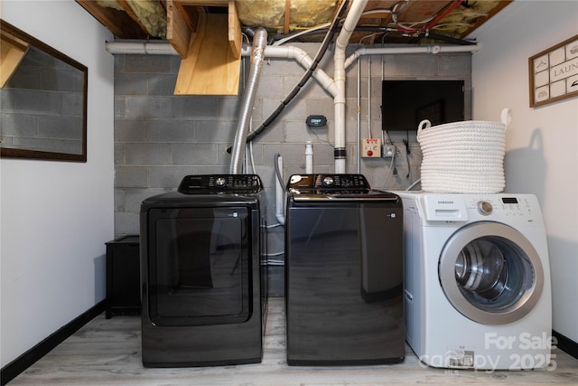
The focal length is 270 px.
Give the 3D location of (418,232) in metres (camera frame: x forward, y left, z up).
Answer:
(1.46, -0.71, -0.22)

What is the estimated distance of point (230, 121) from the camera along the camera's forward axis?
2.28m

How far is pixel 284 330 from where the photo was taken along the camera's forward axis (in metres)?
1.79

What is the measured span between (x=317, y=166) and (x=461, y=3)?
155 cm

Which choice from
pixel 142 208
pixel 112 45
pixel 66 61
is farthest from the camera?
pixel 112 45

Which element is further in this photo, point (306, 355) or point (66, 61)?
point (66, 61)

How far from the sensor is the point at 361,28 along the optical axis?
6.90 feet

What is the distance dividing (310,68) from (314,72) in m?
0.06

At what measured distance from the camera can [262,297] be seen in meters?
1.51

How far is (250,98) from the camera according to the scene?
2.01 m

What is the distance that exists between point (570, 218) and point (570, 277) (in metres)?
0.35

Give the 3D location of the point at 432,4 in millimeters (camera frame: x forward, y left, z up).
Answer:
(1942, -1043, 1369)

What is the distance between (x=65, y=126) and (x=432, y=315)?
2486 mm

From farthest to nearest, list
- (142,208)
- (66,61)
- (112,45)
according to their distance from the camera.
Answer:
(112,45) → (66,61) → (142,208)

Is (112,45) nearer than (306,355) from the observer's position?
No

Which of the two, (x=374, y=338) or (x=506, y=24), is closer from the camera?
(x=374, y=338)

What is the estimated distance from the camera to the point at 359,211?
138cm

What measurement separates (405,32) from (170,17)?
1.79 m

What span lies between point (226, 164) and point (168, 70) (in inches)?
36.5

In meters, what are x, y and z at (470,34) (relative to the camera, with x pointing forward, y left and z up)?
(2.30, -1.57, 1.36)

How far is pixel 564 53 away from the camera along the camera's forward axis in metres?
1.58

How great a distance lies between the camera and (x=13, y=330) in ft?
4.56

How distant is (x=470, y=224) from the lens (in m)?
1.41
